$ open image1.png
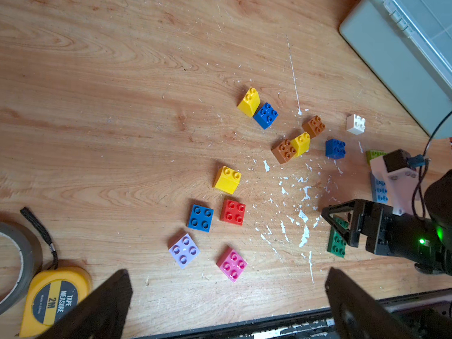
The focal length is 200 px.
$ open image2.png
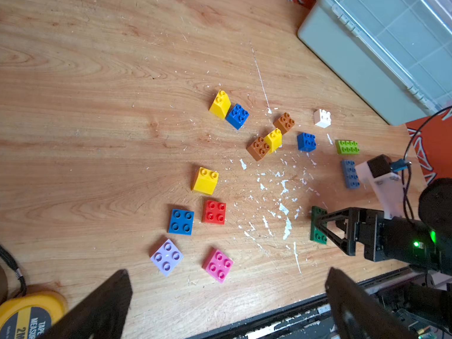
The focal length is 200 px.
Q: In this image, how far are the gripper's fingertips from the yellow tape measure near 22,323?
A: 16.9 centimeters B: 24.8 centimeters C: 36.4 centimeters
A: B: 24.8 centimeters
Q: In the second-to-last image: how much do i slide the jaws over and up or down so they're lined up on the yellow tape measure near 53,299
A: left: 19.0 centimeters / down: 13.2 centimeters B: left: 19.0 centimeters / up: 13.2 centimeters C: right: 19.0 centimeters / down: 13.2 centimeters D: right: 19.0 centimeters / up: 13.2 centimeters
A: A: left: 19.0 centimeters / down: 13.2 centimeters
